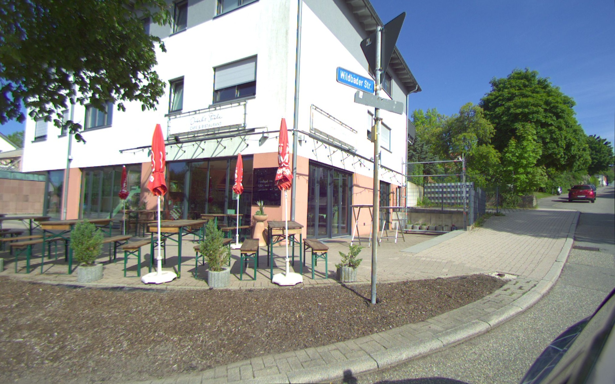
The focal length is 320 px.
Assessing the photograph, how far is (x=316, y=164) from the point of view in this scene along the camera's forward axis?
10.3 m

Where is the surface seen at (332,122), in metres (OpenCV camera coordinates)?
(1.00, -2.18, 10.87)

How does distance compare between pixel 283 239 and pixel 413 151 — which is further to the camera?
pixel 413 151

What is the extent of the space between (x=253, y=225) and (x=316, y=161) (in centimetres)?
293

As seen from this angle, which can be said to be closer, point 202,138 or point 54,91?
point 54,91

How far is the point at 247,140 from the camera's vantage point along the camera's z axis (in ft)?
30.6

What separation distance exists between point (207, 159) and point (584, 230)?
12.4 metres

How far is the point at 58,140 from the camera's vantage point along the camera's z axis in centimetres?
1594

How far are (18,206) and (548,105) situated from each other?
143 feet

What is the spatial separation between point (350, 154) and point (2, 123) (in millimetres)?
9798

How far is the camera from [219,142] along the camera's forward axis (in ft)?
32.4

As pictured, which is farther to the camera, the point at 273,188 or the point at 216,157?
the point at 216,157

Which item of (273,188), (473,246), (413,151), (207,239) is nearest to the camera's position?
(473,246)

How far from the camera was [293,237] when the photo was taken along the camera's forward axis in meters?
8.67

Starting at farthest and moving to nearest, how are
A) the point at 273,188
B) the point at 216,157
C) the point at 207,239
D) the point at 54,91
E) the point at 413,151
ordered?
the point at 413,151, the point at 216,157, the point at 207,239, the point at 273,188, the point at 54,91

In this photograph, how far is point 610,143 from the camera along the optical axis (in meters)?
63.8

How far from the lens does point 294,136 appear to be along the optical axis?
8922 mm

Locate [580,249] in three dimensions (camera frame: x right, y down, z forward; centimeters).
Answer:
(638, 136, 733)

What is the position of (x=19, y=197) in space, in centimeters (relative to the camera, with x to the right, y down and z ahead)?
(-2362, 72, 2640)

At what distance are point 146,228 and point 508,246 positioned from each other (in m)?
11.1

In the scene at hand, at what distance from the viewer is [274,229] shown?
4.59 metres

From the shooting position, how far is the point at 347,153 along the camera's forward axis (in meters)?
12.0

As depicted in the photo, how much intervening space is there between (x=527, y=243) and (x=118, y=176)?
264ft
